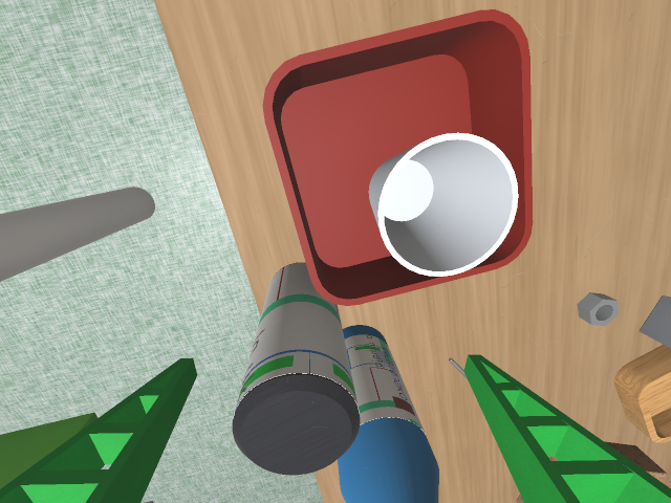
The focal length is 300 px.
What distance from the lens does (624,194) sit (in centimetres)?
24.8

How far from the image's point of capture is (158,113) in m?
0.74

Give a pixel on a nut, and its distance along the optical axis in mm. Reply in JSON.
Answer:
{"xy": [591, 306], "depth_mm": 267}

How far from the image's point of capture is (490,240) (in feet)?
0.54

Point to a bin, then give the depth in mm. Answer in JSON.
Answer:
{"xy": [384, 118], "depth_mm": 210}

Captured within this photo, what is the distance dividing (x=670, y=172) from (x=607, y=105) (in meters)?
0.09

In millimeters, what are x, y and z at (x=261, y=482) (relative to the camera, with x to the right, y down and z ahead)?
(-287, 899, 1169)

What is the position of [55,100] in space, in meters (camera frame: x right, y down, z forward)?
(-0.664, -0.359, 0.712)

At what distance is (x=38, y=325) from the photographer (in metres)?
0.88

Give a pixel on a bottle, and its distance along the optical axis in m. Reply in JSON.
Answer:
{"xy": [385, 431], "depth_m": 0.164}

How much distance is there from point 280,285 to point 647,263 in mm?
327

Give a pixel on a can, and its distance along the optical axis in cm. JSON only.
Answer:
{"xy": [297, 381], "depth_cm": 11.6}

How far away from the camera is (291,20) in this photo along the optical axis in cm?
18.9

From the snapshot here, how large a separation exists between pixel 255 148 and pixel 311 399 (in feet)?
0.55

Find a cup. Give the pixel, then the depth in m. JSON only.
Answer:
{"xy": [445, 203], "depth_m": 0.210}

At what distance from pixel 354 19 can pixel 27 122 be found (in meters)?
0.93

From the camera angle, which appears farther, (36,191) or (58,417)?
(58,417)

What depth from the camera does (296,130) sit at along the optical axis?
0.21m

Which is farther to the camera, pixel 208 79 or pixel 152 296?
pixel 152 296

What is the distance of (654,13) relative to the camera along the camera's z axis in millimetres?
207

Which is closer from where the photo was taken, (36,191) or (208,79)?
(208,79)

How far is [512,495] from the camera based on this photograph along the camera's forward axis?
0.36 meters
